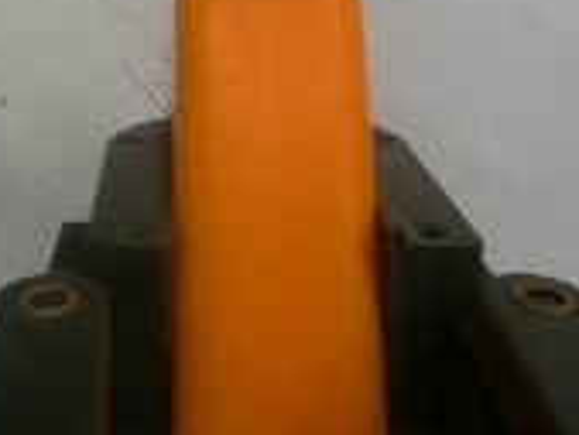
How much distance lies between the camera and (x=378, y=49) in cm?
23.1

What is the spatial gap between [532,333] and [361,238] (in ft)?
0.067

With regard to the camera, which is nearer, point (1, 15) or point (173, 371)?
point (173, 371)

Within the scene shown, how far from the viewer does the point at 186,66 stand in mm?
88

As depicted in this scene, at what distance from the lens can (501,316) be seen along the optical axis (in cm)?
7.4

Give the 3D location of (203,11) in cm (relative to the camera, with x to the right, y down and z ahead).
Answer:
(-1.0, -2.5, 8.8)

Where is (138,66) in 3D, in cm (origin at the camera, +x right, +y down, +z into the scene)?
(-4.5, -4.5, 21.7)

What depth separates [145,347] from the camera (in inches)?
3.10

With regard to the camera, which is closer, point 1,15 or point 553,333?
point 553,333

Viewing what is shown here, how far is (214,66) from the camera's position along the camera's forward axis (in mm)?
86

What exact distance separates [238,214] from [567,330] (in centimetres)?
3.4

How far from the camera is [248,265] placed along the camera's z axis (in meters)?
0.081

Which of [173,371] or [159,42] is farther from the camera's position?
[159,42]

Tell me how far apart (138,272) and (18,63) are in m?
0.159

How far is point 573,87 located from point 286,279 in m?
0.182

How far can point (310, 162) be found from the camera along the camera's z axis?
0.085 meters

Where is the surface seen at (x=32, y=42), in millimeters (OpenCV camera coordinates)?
(-78, -53, 215)

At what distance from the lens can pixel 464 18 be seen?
0.240m

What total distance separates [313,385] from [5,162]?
0.490 ft

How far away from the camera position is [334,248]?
8.3 cm
